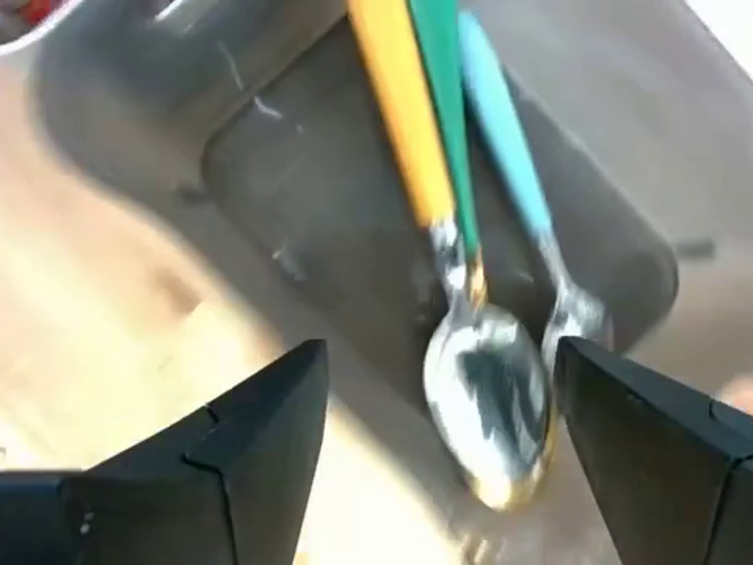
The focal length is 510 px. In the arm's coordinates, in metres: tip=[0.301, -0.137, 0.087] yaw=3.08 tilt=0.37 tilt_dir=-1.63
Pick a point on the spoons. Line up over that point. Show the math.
Spoons: at (479, 369)
Where the gripper would land: (435, 334)
Gap right in the image ≈ 0.015 m
Gap up in the image ≈ -0.012 m
Image right, in the arm's axes = (cos(yaw), sin(yaw)) = (cos(3.08), sin(3.08)) = (-0.998, 0.062)
Image up, in the arm's axes = (-sin(yaw), cos(yaw)) = (-0.062, -0.998)
Move = gap right * image right + gap up * image up = 0.015 * (-0.998, 0.062) + (-0.012) * (-0.062, -0.998) = (-0.014, 0.013) m
Target = tip + move = (0.301, -0.137) + (-0.014, 0.013) = (0.287, -0.124) m
Length of the move = sqrt((-0.014)^2 + 0.013^2) = 0.019 m
Lined up to begin with (within 0.02 m)? 0.019 < 0.02, so yes
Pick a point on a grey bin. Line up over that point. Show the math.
Grey bin: at (691, 189)
Where the gripper would land: (435, 334)
Gap right in the image ≈ 0.105 m
Gap up in the image ≈ 0.057 m
Image right, in the arm's axes = (cos(yaw), sin(yaw)) = (cos(3.08), sin(3.08)) = (-0.998, 0.062)
Image up, in the arm's axes = (-sin(yaw), cos(yaw)) = (-0.062, -0.998)
Move = gap right * image right + gap up * image up = 0.105 * (-0.998, 0.062) + 0.057 * (-0.062, -0.998) = (-0.108, -0.050) m
Target = tip + move = (0.301, -0.137) + (-0.108, -0.050) = (0.193, -0.187) m
Length of the move = sqrt((-0.108)^2 + (-0.050)^2) = 0.119 m
Lined up to begin with (within 0.02 m)? 0.119 >= 0.02, so no
